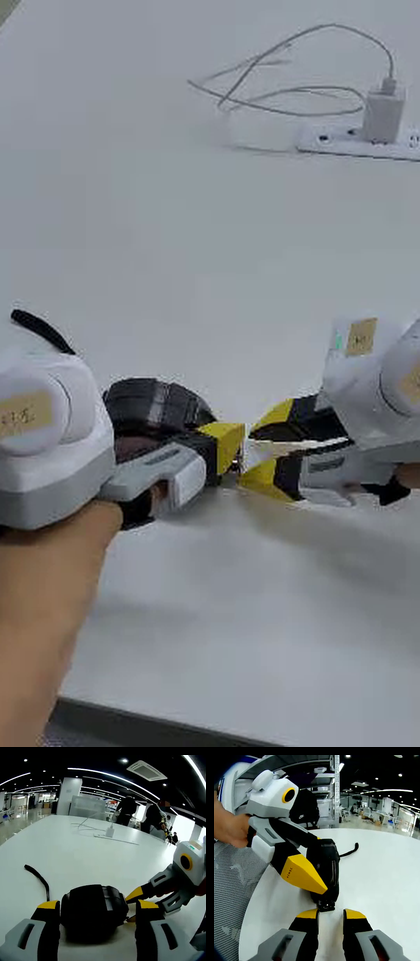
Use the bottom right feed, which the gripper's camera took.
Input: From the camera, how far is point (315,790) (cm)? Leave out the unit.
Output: 192
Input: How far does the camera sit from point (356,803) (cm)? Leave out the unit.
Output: 441
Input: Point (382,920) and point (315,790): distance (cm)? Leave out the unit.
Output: 265
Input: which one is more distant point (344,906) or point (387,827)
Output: point (387,827)
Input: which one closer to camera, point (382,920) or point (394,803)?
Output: point (382,920)
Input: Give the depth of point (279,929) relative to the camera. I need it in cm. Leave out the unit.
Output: 10
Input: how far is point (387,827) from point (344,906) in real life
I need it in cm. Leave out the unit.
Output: 425
